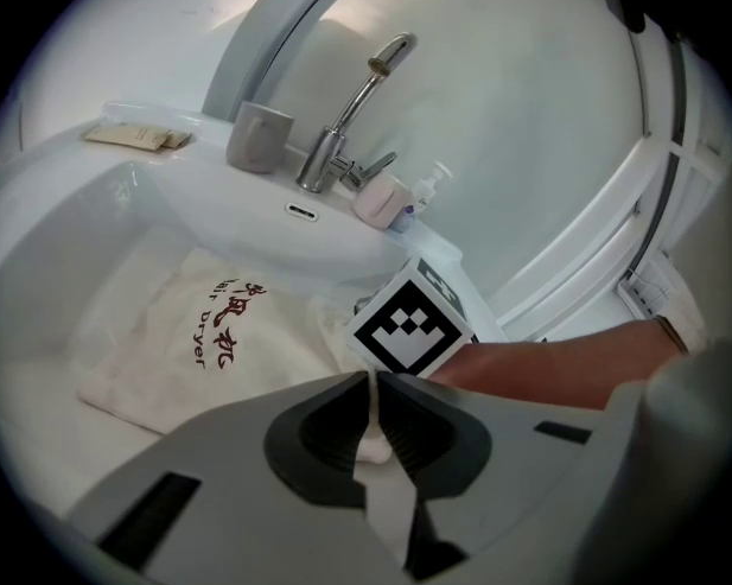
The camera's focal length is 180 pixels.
point (419, 402) distance from lens (cm) ... 7.0
nearer the camera, the small soap bottle at (392, 199) or the grey cup at (261, 135) ... grey cup
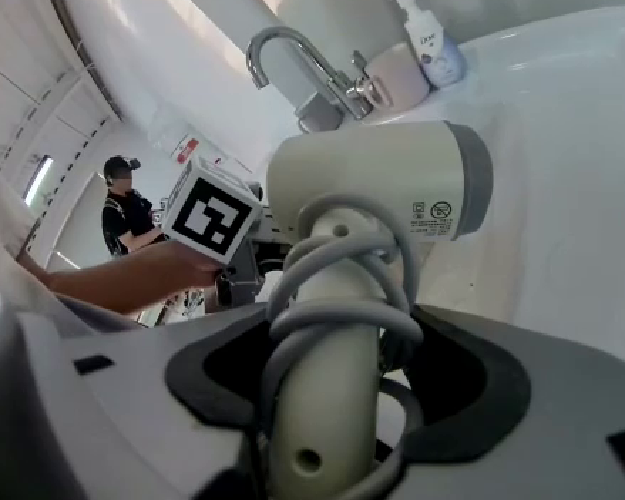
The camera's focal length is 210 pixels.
the cream hair dryer at (368, 193) distance from lens (cm) ... 9.2
nearer the camera, point (229, 259) or point (281, 126) ... point (229, 259)
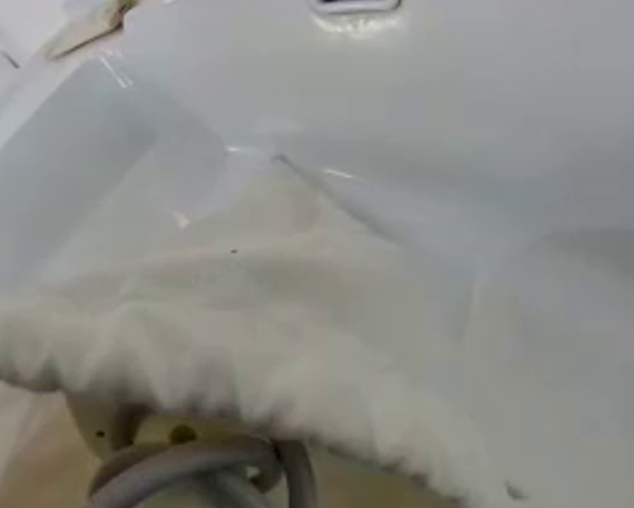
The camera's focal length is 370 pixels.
point (368, 144) distance from lens (cm) ... 25.6
nearer the camera, point (292, 193) or point (457, 156) ... point (457, 156)
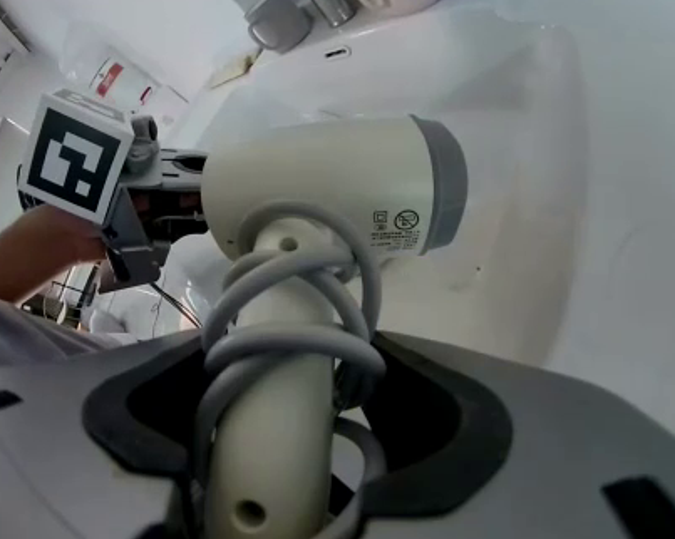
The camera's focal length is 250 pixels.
the hair dryer at (329, 186) distance from lens (cm) ... 9.4
nearer the camera, point (153, 352) or point (123, 139) ... point (153, 352)
